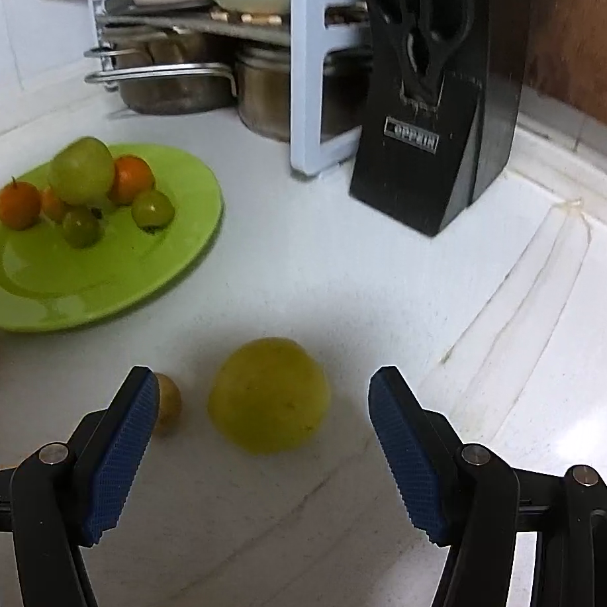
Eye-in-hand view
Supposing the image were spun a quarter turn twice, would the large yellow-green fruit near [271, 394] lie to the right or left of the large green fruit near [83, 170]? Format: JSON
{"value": "left"}
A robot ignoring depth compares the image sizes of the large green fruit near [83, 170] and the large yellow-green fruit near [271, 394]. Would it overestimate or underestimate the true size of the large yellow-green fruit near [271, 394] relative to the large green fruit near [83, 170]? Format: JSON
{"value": "overestimate"}
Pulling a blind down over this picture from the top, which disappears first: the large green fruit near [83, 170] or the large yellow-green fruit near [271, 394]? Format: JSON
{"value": "the large green fruit"}
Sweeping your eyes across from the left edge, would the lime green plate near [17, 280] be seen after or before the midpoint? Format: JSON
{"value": "before"}
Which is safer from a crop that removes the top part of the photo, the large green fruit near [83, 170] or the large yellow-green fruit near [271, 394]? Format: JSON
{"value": "the large yellow-green fruit"}
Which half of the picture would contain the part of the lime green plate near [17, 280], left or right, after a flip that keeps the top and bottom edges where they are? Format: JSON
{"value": "right"}
